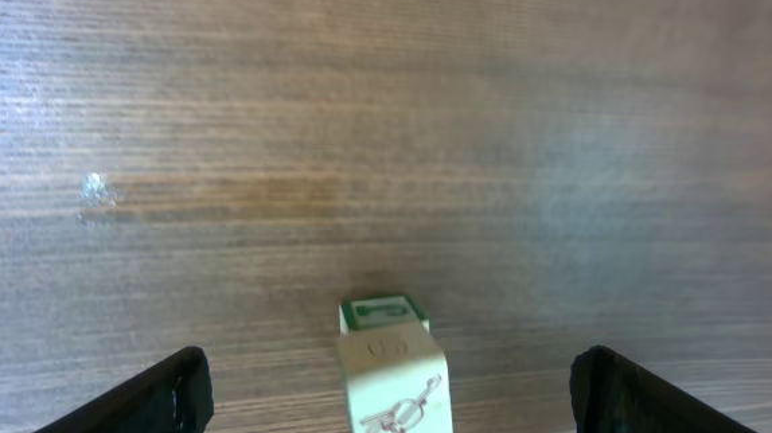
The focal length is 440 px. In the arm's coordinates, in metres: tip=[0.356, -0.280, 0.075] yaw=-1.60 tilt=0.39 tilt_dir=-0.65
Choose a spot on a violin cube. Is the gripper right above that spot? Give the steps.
Violin cube: pixel (390, 355)
Spot straight below the gripper: (348, 268)
Gap right in the picture: about 0.006 m
Gap up in the picture: about -0.014 m
Picture right, in the arm's axes = (cos(yaw), sin(yaw)) = (cos(-1.60), sin(-1.60)) = (-0.029, -1.000)
Picture up, in the arm's axes = (-sin(yaw), cos(yaw)) = (1.000, -0.029)
Move = gap right * picture right + gap up * picture up = 0.006 * (-0.029, -1.000) + (-0.014) * (1.000, -0.029) = (-0.014, -0.006) m
New position = tip + move = (0.356, -0.280) + (-0.014, -0.006) = (0.342, -0.286) m
Length of the move = sqrt((-0.014)^2 + (-0.006)^2) = 0.015 m
Lined up (within 0.02 m)? 0.015 < 0.02, so yes
